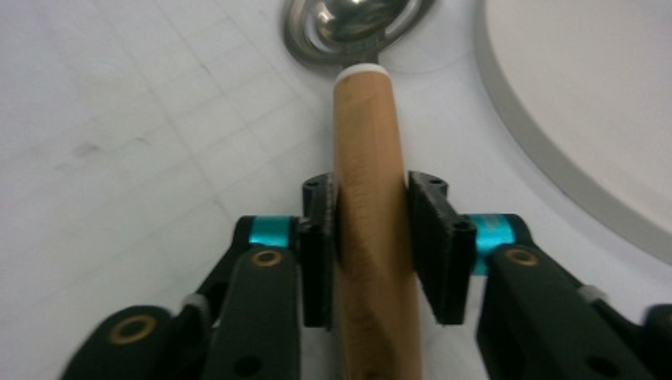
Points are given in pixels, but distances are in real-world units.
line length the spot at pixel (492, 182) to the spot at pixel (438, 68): 54 mm
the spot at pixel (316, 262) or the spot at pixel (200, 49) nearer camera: the spot at pixel (316, 262)
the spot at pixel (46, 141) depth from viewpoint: 129 mm
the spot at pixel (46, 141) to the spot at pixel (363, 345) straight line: 138 mm
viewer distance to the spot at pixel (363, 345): 74 mm
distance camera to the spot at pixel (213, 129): 130 mm
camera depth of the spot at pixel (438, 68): 141 mm
